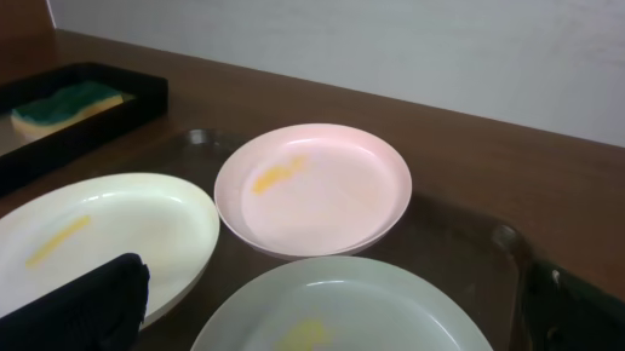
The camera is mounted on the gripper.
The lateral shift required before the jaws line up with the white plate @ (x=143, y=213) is 18 centimetres left.
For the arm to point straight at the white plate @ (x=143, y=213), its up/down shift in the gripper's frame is 15 centimetres down.
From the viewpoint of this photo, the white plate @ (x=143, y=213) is 37 centimetres away.
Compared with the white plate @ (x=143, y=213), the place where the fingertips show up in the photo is lower.
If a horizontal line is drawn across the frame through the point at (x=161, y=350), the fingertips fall above it.
